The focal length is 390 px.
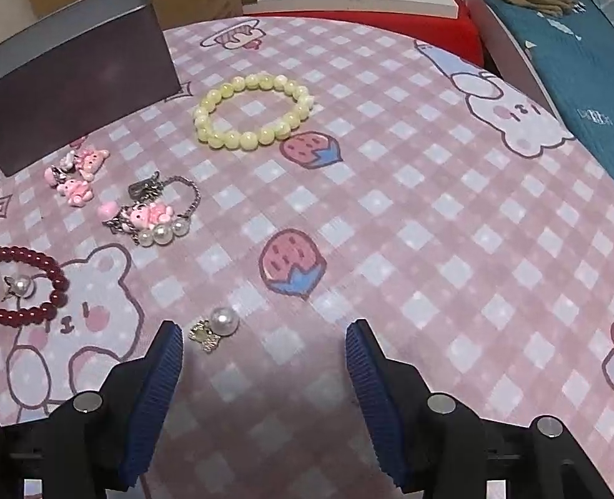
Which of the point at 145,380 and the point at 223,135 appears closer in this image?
the point at 145,380

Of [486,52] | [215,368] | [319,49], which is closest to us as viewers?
[215,368]

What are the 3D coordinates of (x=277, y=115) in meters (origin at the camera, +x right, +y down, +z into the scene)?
(-0.016, -0.077, 0.214)

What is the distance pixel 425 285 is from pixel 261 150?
0.109 meters

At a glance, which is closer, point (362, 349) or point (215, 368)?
point (362, 349)

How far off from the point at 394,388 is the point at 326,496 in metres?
0.056

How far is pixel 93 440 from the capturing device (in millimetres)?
64

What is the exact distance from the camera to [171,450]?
0.121 metres

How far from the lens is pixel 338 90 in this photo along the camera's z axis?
22.4 centimetres

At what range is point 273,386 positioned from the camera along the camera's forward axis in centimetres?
13.4

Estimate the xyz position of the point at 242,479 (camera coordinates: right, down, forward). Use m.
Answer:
(-0.020, 0.080, 0.115)

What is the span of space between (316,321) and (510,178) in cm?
12.6

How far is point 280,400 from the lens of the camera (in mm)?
131

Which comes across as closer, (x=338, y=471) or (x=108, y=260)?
(x=338, y=471)

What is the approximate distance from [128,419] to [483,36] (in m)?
1.399

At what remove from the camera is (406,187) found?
180 millimetres

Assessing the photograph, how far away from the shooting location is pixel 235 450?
121mm

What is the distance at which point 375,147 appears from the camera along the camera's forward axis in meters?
0.196

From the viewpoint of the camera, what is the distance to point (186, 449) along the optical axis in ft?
0.399

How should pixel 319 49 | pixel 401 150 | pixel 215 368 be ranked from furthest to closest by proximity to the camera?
pixel 319 49
pixel 401 150
pixel 215 368

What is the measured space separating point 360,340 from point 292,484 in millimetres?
57

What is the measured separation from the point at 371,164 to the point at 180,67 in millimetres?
170

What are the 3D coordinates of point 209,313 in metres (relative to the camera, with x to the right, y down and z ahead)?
(-0.039, 0.026, 0.150)
